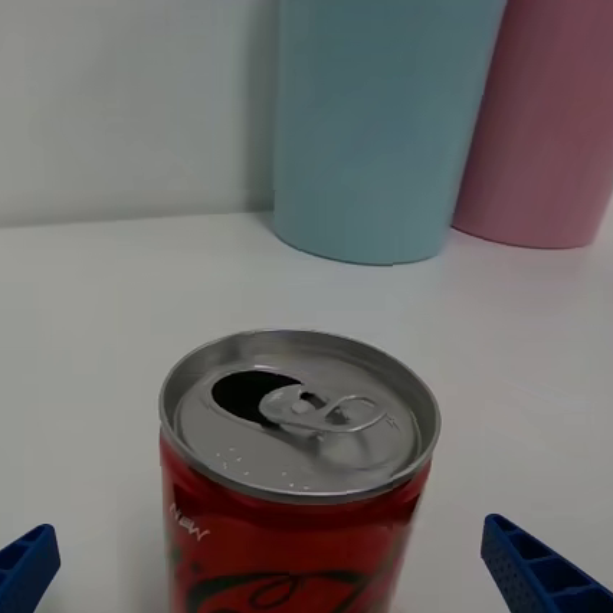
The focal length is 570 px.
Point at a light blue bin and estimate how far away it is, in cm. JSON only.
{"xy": [386, 52], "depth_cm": 36.4}
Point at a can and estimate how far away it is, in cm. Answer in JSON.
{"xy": [291, 497], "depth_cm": 9.1}
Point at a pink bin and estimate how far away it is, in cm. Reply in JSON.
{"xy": [547, 146], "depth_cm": 45.1}
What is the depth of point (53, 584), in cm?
18.0
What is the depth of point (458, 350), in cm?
33.4
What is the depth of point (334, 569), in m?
0.099
